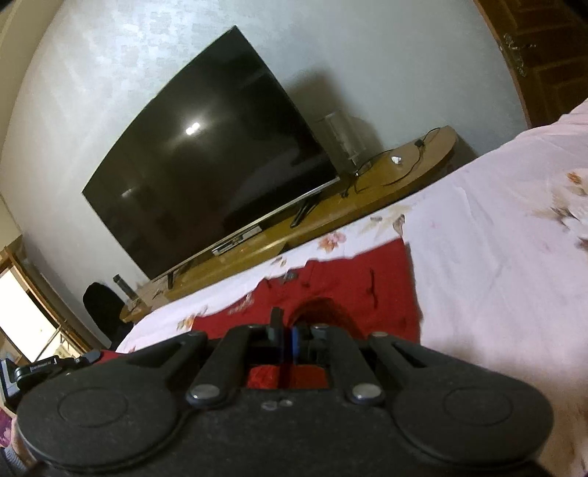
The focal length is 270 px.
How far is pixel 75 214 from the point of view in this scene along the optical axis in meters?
1.618

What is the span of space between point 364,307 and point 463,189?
289 millimetres

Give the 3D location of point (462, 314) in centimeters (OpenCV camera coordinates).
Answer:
(18.4, 6.9, 24.0)

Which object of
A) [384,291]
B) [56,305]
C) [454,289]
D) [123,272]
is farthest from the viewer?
[56,305]

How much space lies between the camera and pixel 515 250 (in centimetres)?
24.6

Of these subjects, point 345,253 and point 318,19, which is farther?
point 318,19

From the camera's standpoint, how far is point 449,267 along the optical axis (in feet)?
0.989

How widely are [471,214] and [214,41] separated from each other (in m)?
0.926

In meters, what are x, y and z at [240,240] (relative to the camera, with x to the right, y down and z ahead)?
(-0.199, -0.034, 1.173)

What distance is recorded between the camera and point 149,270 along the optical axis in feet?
4.504

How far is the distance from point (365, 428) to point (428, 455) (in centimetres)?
1.5

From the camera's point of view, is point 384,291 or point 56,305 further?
point 56,305

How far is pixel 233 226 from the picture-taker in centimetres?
112.4

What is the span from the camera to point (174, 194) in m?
1.084

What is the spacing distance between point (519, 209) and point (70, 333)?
137.90 inches

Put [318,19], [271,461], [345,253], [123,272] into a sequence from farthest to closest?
[123,272] → [318,19] → [345,253] → [271,461]

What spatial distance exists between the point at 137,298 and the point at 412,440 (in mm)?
1854

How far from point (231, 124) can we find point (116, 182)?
66.2 centimetres

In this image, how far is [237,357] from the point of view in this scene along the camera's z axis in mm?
75

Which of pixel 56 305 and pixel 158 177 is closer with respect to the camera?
pixel 158 177

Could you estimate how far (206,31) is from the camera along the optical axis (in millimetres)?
900

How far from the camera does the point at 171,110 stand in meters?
0.882

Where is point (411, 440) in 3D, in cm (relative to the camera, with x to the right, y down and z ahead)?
(2.5, 3.8, 4.0)
